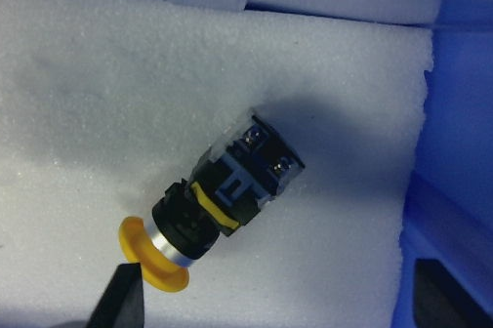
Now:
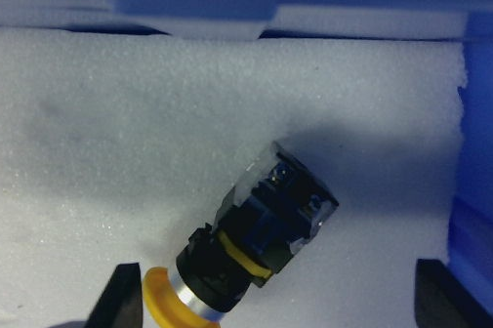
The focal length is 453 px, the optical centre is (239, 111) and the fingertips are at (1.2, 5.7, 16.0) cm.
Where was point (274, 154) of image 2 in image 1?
[250, 117]
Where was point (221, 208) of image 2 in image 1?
[197, 165]
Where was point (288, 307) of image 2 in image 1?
[253, 262]
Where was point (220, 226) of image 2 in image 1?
[195, 180]
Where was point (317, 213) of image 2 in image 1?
[285, 173]
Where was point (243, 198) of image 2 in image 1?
[218, 155]
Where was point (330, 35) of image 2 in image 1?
[311, 12]
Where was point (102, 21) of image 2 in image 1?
out of view
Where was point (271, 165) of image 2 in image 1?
[246, 127]
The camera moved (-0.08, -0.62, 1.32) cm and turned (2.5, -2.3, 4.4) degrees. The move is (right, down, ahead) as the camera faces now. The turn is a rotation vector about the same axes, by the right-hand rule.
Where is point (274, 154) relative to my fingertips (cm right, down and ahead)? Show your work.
Same point in image 1: (250, 117)
Lens distortion: small
Without the rotation = (250, 117) rotated by (-2.5, 2.3, -4.4) degrees = (269, 135)
Shift in y = 135 - 154 = -19 px
Pixels from centre = 135 - 111 = 24 px
Depth = (focal length · move down - pixels from centre · move ahead) / shift = (453 · (-0.62) - 24 · 1.32) / (-19) = (-280.86 - 31.68) / (-19) = -312.54 / (-19) = 16.4 cm
Right of the camera = (x - centre x) · depth / focal length = (274 - 239) · 16.4 / 453 = 1.3 cm
Down from the camera = (y - centre y) · depth / focal length = (154 - 111) · 16.4 / 453 = 1.6 cm
From the fingertips = (right, down, depth) - fingertips = (1.3, 1.6, 16.4) - (1.2, 5.7, 16.0) = (0.1, -4.1, 0.4) cm
Between the fingers? no
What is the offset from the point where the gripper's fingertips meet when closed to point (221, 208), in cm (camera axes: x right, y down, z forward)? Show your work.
Same point in image 1: (197, 165)
Lens distortion: small
Without the rotation = (197, 165) rotated by (-2.5, 2.3, -4.4) degrees = (220, 187)
Shift in y = 187 - 208 = -21 px
Pixels from centre = 187 - 111 = 76 px
Depth = (focal length · move down - pixels from centre · move ahead) / shift = (453 · (-0.62) - 76 · 1.32) / (-21) = (-280.86 - 100.32) / (-21) = -381.18 / (-21) = 18.2 cm
Right of the camera = (x - centre x) · depth / focal length = (221 - 239) · 18.2 / 453 = -0.7 cm
Down from the camera = (y - centre y) · depth / focal length = (208 - 111) · 18.2 / 453 = 3.9 cm
From the fingertips = (right, down, depth) - fingertips = (-0.7, 3.9, 18.2) - (1.2, 5.7, 16.0) = (-1.9, -1.8, 2.2) cm
Between the fingers? no
